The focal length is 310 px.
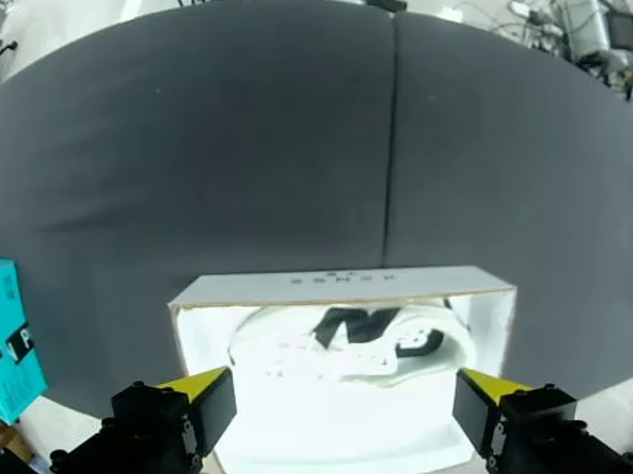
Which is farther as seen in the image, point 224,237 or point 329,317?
point 224,237

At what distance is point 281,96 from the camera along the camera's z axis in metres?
0.354

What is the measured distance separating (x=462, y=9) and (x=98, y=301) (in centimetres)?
162.0

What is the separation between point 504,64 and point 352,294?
40.0 centimetres

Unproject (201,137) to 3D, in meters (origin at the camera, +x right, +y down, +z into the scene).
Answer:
(-0.148, -0.128, 0.359)

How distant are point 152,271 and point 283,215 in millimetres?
201

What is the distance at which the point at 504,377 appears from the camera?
412 mm

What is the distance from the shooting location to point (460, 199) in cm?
37.2

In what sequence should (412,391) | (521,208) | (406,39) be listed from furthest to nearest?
1. (521,208)
2. (406,39)
3. (412,391)

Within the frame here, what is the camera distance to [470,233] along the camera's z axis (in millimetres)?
378

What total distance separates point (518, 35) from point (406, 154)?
4.491ft

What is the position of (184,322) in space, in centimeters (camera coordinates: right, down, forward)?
(-14.3, 8.7, 29.8)

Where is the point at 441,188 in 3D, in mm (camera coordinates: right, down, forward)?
(160, -65, 370)

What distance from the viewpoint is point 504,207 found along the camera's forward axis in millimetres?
374

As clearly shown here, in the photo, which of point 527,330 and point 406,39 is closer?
point 406,39

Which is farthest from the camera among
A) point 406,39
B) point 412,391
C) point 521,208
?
point 521,208

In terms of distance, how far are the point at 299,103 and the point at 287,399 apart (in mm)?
346

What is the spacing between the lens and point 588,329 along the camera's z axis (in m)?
0.406

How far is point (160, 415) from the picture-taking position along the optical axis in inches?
2.56

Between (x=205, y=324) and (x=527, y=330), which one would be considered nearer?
(x=205, y=324)

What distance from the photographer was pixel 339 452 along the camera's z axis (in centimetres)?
31.2

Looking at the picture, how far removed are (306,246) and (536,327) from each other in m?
0.401

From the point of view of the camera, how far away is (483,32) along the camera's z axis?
0.336 meters
